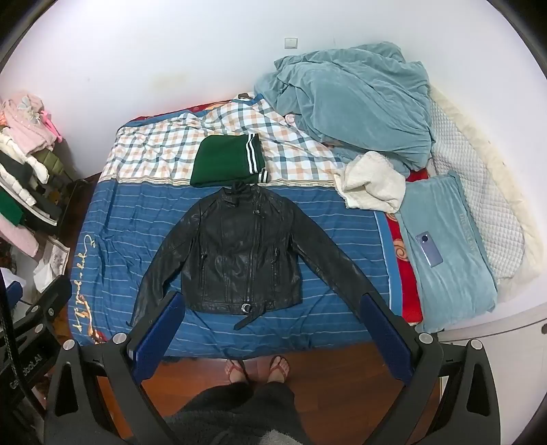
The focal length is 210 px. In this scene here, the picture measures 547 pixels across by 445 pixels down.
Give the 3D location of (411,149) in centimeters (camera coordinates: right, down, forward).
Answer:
(68.0, -39.7, 80.7)

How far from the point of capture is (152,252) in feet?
2.46

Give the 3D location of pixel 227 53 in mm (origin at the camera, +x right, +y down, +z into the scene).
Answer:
(-288, -1119, 953)

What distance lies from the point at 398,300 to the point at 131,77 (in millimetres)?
1957

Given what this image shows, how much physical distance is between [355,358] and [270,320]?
71.5 cm

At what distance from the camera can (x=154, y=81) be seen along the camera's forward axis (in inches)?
39.23

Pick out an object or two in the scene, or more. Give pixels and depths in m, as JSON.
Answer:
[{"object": "heaped blue blanket", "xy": [352, 102], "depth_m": 0.808}, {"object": "folded green garment", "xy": [225, 164], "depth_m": 0.880}, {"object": "black leather jacket", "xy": [239, 253], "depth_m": 0.746}, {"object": "phone", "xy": [429, 248], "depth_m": 0.700}, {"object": "cream fleece", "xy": [372, 185], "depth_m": 0.815}]

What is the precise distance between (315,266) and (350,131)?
646 mm

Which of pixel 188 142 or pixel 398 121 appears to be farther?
pixel 188 142

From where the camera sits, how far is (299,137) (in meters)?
1.01

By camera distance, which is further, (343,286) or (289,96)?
(289,96)

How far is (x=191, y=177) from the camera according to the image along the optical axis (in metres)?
0.89

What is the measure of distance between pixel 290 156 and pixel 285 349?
83.9 cm

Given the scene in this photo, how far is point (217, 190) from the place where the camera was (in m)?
0.89

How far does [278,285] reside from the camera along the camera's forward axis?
68.7cm

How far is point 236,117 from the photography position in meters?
1.07

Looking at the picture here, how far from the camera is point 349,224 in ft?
2.66
